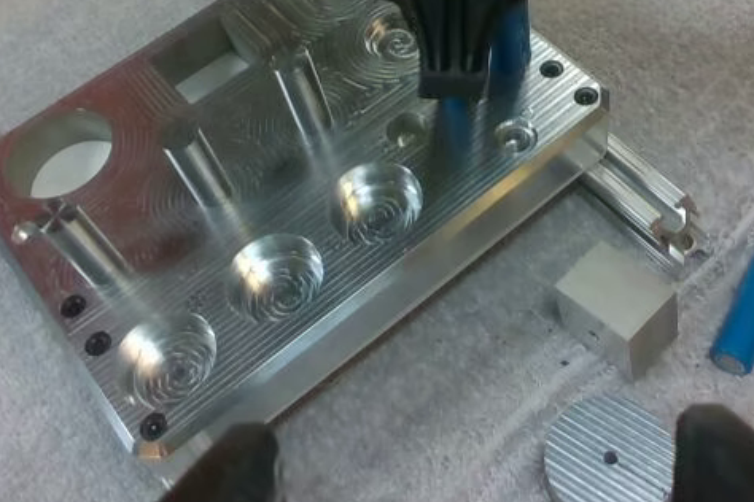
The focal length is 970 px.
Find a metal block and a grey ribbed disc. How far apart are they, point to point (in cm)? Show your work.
Metal block: pixel (619, 308), depth ≈ 38.6 cm
Grey ribbed disc: pixel (610, 451), depth ≈ 36.7 cm
Offset across the image ≈ 5.2 cm
Depth offset = 38.6 - 36.7 = 1.9 cm
Distance = sqrt(offset across the image^2 + depth offset^2) = sqrt(5.2^2 + 1.9^2) = 5.5 cm
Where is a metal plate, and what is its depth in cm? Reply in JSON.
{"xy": [277, 202], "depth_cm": 41.4}
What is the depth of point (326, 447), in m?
0.411
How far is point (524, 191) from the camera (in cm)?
41.9
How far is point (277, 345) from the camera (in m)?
0.380
